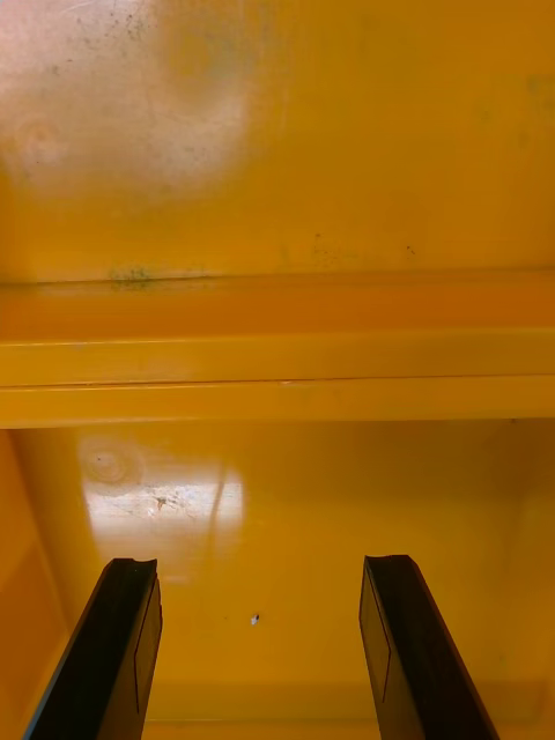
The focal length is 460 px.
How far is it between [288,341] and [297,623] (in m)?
0.21

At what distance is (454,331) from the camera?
0.13m

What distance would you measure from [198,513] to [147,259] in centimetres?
13.5

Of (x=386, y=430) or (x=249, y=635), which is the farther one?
(x=249, y=635)

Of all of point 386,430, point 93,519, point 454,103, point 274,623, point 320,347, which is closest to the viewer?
point 320,347

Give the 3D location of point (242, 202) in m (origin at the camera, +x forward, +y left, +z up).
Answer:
(0.184, 0.010, 0.063)

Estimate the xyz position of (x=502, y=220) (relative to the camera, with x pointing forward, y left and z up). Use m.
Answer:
(0.183, -0.096, 0.056)

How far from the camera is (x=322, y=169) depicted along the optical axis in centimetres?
17.8

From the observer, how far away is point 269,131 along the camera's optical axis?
17.4 cm

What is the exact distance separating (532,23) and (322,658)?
0.33 meters

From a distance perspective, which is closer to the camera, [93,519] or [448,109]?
[448,109]

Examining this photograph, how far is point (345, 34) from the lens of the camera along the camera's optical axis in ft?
0.53

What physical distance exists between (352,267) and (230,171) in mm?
63

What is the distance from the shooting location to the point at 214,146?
176 millimetres

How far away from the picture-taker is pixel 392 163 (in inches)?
6.95

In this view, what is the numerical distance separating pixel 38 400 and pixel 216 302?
70mm

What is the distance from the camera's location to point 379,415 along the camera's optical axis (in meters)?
0.14

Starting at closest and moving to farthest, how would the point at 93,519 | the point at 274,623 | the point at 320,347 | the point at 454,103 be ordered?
the point at 320,347
the point at 454,103
the point at 93,519
the point at 274,623

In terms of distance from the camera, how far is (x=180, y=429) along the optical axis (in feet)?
0.73

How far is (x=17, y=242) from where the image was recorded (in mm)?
192

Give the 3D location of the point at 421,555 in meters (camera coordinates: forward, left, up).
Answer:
(0.248, -0.085, -0.108)

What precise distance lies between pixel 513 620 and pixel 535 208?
0.764ft

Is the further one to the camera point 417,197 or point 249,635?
point 249,635
